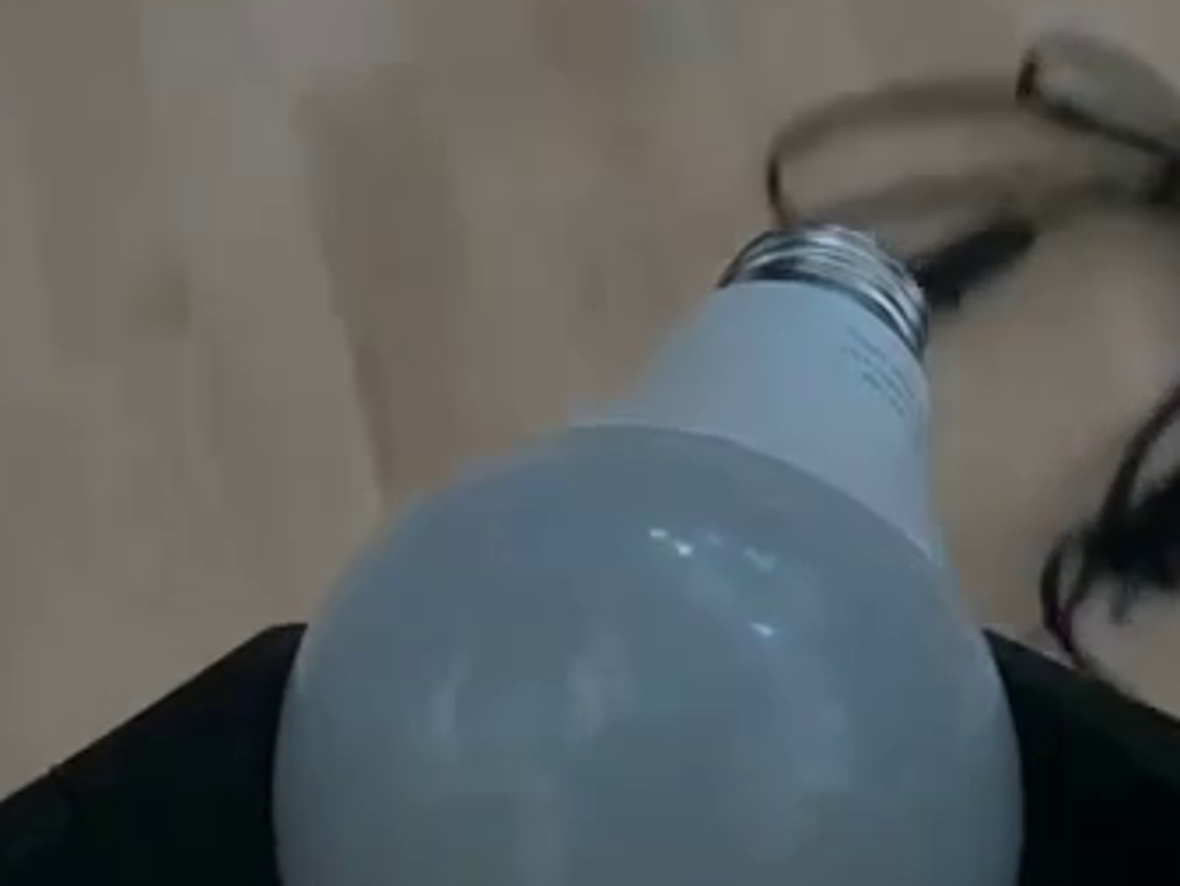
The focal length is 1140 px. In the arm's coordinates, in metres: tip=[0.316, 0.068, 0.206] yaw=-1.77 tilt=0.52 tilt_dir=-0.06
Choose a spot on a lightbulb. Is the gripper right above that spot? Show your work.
Lightbulb: pixel (642, 768)
Where the gripper would land: (627, 667)
Offset right in the image ≈ 0.000 m
Offset up in the image ≈ -0.006 m
Image right, in the arm's axes = (cos(yaw), sin(yaw)) = (cos(-1.77), sin(-1.77)) = (-0.198, -0.980)
Image up, in the arm's axes = (-sin(yaw), cos(yaw)) = (0.980, -0.198)
Move = offset right * image right + offset up * image up = 0.000 * (-0.198, -0.980) + (-0.006) * (0.980, -0.198) = (-0.006, 0.001) m
New position = tip + move = (0.316, 0.068) + (-0.006, 0.001) = (0.310, 0.069) m
Length of the move = sqrt((-0.006)^2 + 0.001^2) = 0.006 m
Lined up (within 0.02 m)? 0.006 < 0.02, so yes
